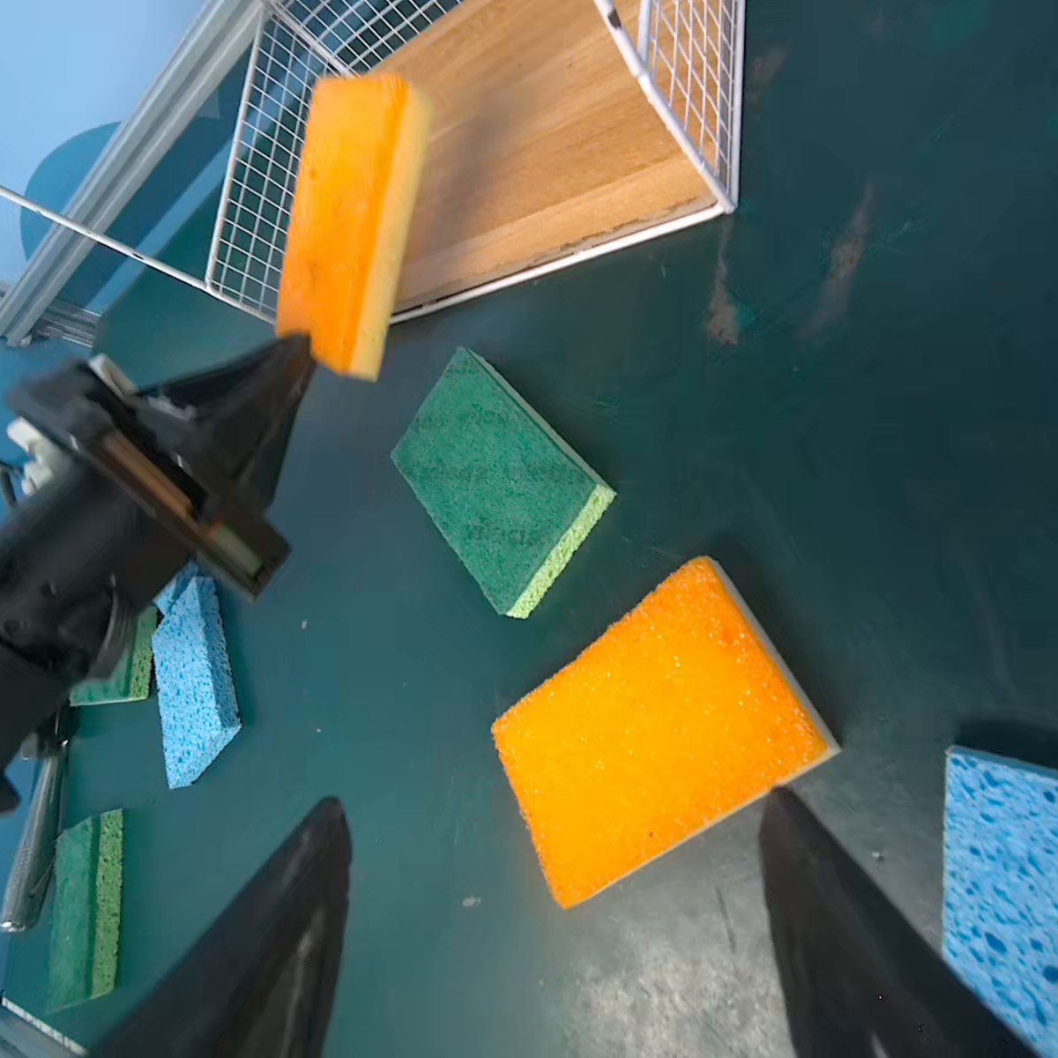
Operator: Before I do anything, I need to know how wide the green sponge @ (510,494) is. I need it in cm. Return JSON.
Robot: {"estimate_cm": 7.2}
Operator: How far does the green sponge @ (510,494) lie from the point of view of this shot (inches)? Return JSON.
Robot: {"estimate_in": 10.6}
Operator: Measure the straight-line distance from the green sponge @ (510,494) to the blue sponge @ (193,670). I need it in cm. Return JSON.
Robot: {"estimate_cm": 31.2}
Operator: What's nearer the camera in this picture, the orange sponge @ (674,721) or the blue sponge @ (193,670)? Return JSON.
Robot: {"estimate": "orange sponge"}
